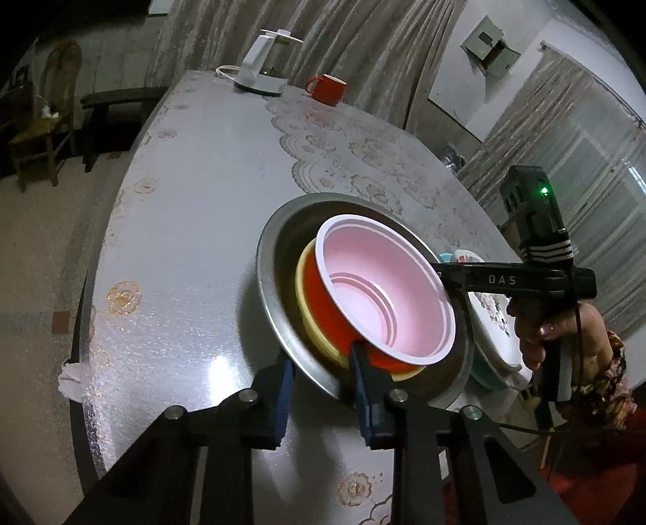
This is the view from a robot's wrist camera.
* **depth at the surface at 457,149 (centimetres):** 243
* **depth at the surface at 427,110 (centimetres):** 201
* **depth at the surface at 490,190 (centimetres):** 207
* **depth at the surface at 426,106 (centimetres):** 197
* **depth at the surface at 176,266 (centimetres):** 16
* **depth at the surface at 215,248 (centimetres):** 18
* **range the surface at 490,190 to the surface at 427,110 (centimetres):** 109
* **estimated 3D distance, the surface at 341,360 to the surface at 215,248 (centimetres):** 13
